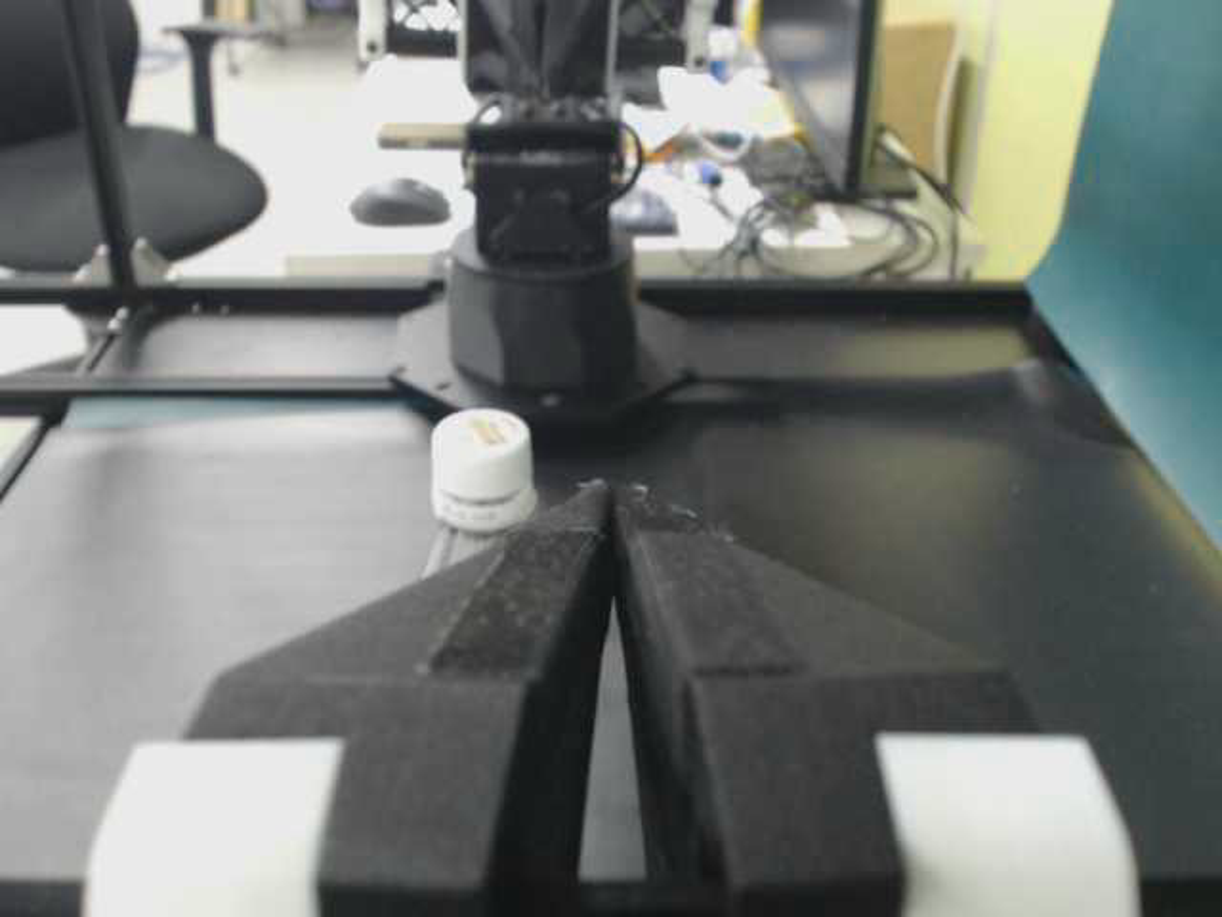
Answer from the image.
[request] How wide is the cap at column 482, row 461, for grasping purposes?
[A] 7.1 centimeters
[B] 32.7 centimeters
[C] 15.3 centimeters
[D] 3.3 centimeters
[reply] D
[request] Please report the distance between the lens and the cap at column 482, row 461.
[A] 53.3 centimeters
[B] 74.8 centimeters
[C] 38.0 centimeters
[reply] C
